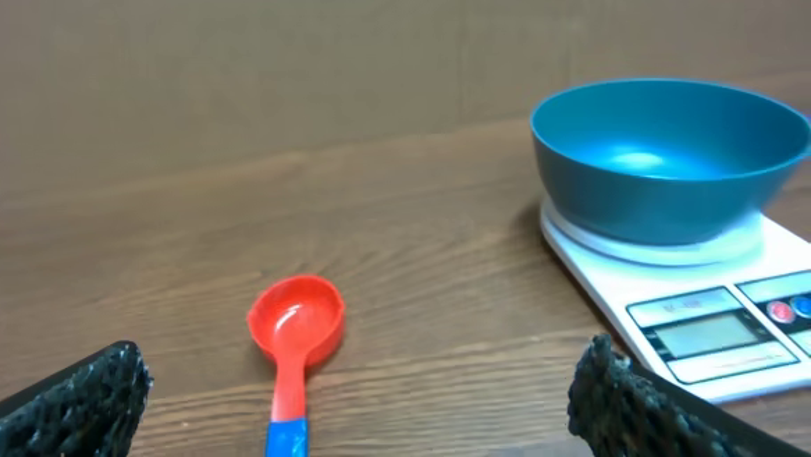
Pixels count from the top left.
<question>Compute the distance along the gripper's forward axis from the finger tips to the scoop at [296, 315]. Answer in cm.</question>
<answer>19.1</answer>
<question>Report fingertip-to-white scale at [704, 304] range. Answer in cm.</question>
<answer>27.6</answer>
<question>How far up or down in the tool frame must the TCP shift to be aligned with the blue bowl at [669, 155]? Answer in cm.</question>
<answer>down by 5.3</answer>
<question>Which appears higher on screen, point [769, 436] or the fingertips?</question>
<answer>the fingertips</answer>
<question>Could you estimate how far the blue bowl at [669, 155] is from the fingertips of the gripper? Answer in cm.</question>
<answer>38.3</answer>
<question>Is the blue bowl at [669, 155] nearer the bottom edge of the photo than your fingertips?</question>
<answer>no</answer>
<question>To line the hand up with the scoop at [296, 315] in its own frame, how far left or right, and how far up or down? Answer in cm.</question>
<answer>left by 5.2, then down by 14.4</answer>
